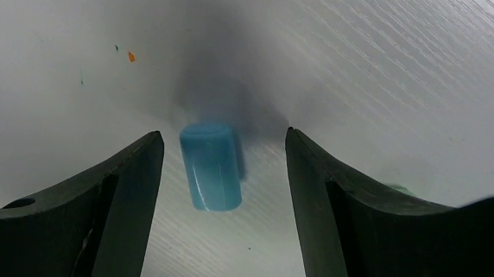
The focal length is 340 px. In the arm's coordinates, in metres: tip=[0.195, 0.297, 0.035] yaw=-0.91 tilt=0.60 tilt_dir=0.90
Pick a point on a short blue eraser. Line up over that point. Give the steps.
Short blue eraser: at (208, 145)
Where the gripper would land: (223, 138)
Error right in the image ~ -0.005 m
Error up in the image ~ 0.000 m
Image right, in the arm's axes = (cos(yaw), sin(yaw)) = (cos(-0.91), sin(-0.91)) = (0.614, -0.790)
Image up, in the arm's axes = (-sin(yaw), cos(yaw)) = (0.790, 0.614)
Move = error right * image right + error up * image up = -0.005 * (0.614, -0.790) + 0.000 * (0.790, 0.614) = (-0.003, 0.004) m
New position = tip + move = (0.195, 0.297) + (-0.003, 0.004) = (0.192, 0.301) m
Distance to move = sqrt((-0.003)**2 + 0.004**2) = 0.005 m
Lined up already (within 0.02 m)? 0.005 < 0.02, so yes
